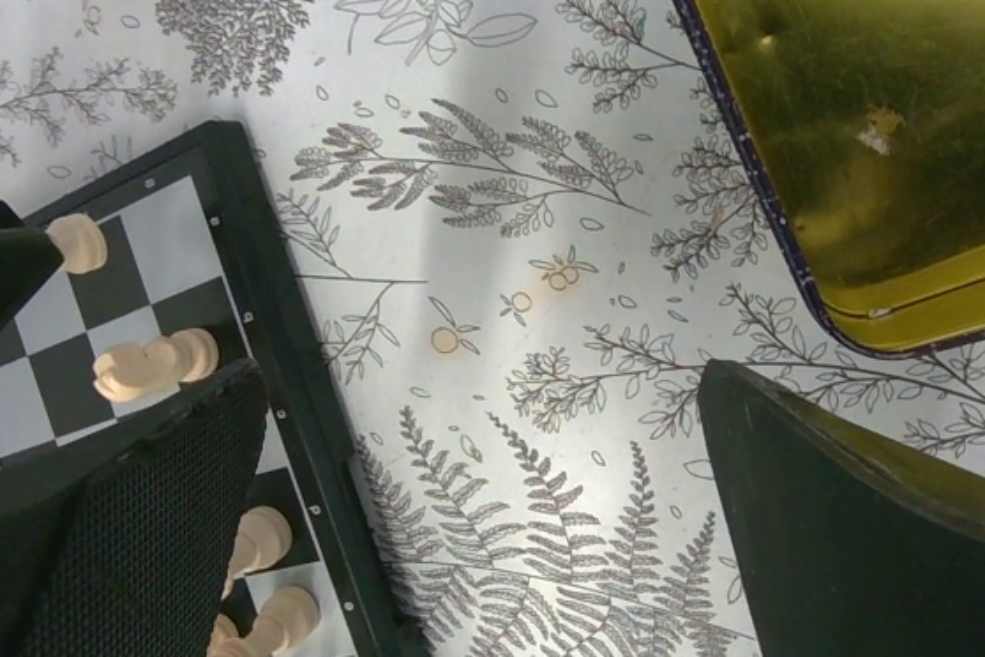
1. Side offset from my fingertips to the shiny gold rectangular tin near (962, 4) (mm)? Leave out the unit. Count right as positive.
+109
2. The gripper must shift which way to line up with the tan pawn near (73, 230), left or right?
left
3. Along the gripper's forward direction, how far do the fingertips have left to the shiny gold rectangular tin (mm)? Leave out the unit.
77
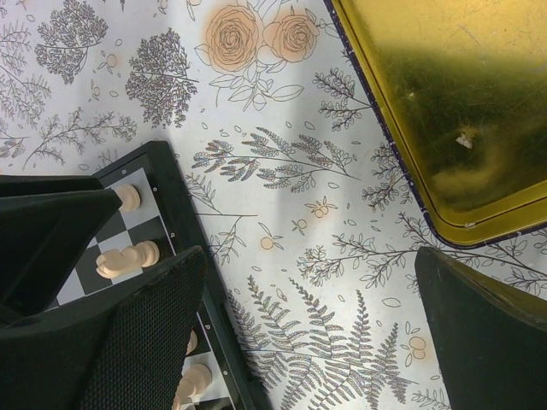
4. Side offset from my fingertips to the board near (162, 222) (mm)? Leave out the unit. Positive means right.
-97
5. The gripper must shift which way to line up with the shiny gold rectangular tin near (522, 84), left or right?
right
6. Along the gripper's forward direction, how far do the fingertips have left to the tan pawn near (132, 202) (mm)? Leave out the unit.
79
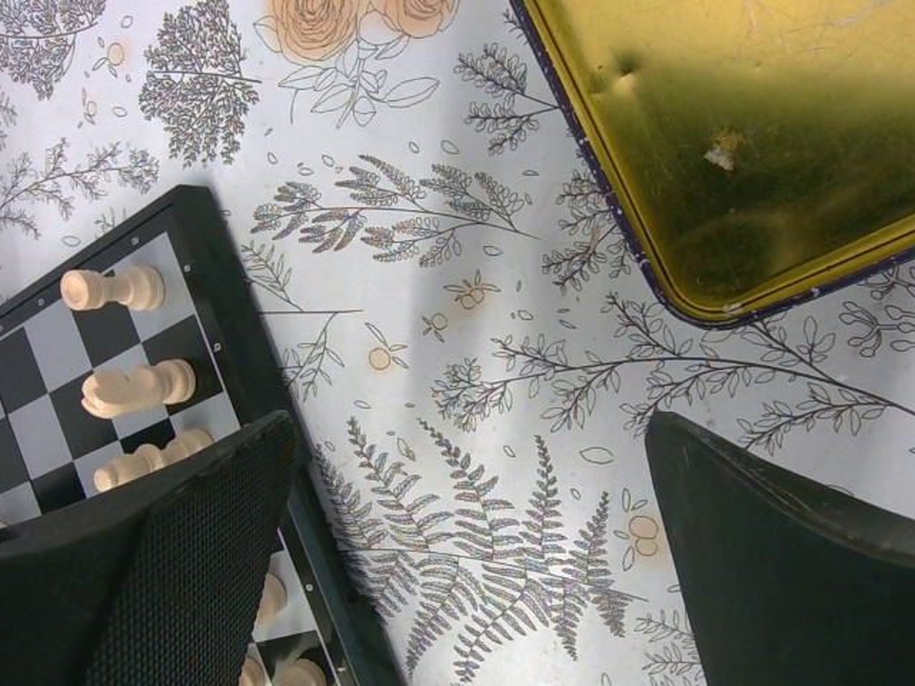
7. Side offset from my fingertips to the tan pawn near (135, 289) (mm)? Leave out the unit. Positive means right.
-126
8. The gripper must shift which way to line up with the shiny gold rectangular tin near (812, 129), left or right?
right
9. Along the gripper's forward direction, how far do the fingertips have left to the shiny gold rectangular tin (mm)? Leave out the unit.
68
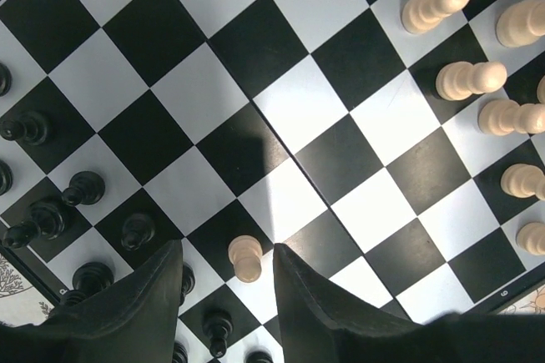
10. Side offset from my fingertips to the tan pawn near (465, 78) (mm)? Leave out the unit. Use signs: + is right.
+98
11. The gripper must shift which way to line up with the board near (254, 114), left or right?
right
12. Along the gripper's forward direction, how far do the fingertips have left to the board (mm)? Leave out the unit.
54
